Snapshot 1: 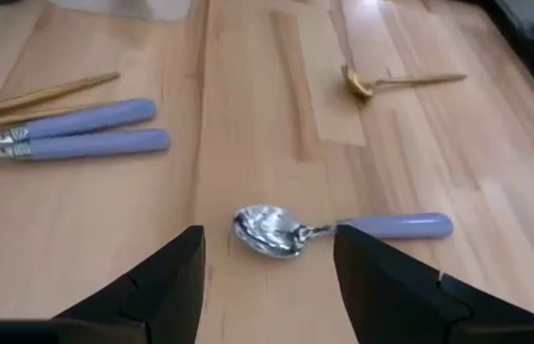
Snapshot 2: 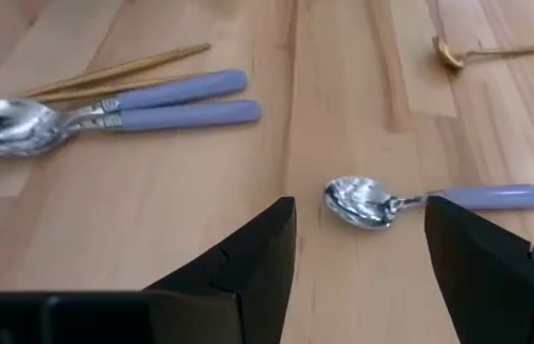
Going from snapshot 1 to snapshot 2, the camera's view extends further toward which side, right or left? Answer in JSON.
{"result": "left"}
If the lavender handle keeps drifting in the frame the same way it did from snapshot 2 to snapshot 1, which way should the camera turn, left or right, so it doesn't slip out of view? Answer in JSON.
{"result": "left"}
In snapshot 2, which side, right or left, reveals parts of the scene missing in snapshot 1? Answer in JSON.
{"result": "left"}
